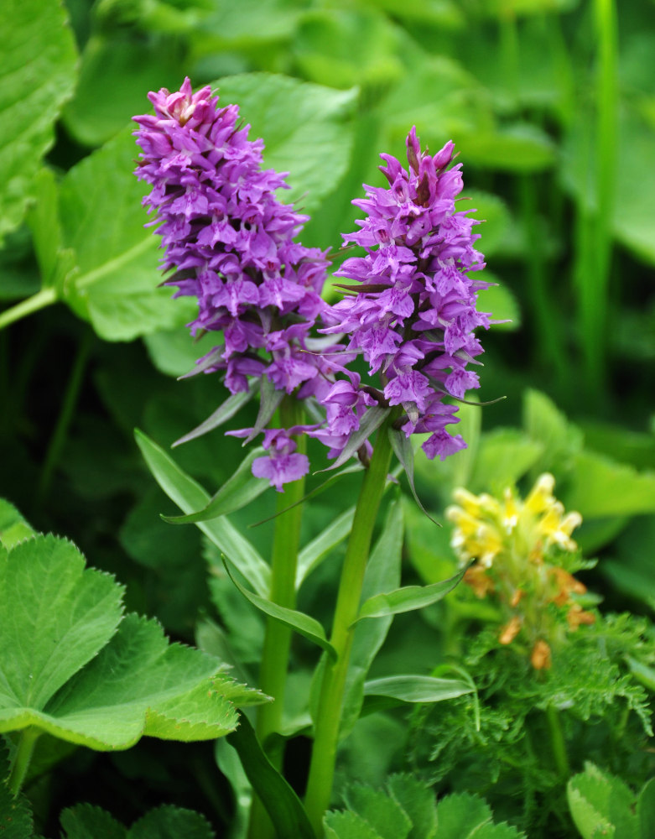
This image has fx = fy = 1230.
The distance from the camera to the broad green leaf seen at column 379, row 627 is 31.1 cm.
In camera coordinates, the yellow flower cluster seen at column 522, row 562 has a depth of 32.7 cm.
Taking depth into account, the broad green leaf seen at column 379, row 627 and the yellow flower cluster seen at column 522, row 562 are 4.4 cm apart.
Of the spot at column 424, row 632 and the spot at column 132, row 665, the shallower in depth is the spot at column 132, row 665.
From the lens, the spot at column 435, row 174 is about 25.7 cm away.
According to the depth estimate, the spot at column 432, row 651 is 37.5 cm from the camera.
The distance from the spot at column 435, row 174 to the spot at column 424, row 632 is 17.1 cm.
